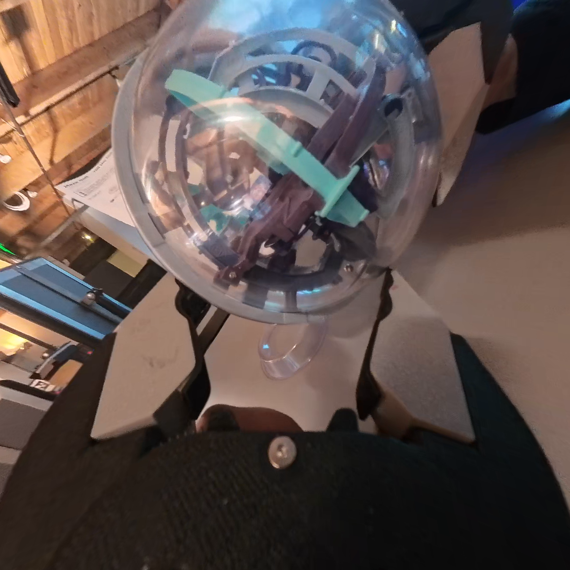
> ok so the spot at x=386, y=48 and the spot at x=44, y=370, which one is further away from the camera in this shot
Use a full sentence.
Of the spot at x=386, y=48 and the spot at x=44, y=370, the more remote from the camera is the spot at x=44, y=370.
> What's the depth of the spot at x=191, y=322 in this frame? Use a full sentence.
Looking through the camera, the spot at x=191, y=322 is about 3.5 inches away.
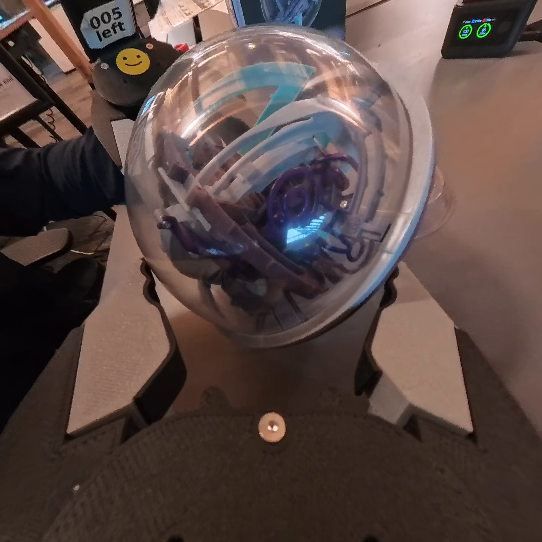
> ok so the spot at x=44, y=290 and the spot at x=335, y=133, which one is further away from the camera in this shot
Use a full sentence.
Of the spot at x=44, y=290 and the spot at x=335, y=133, the more remote from the camera is the spot at x=44, y=290.
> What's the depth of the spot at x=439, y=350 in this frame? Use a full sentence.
Looking through the camera, the spot at x=439, y=350 is about 2.8 inches away.
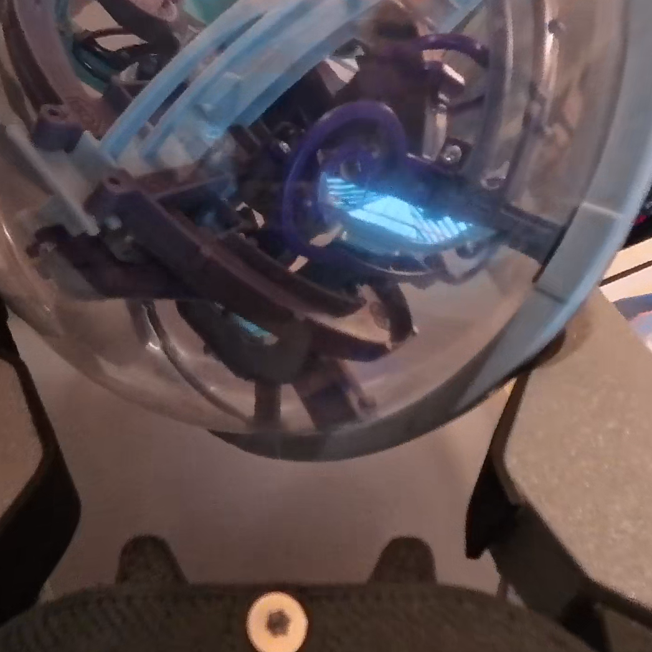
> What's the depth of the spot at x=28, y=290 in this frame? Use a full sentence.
Looking through the camera, the spot at x=28, y=290 is about 3.6 inches away.
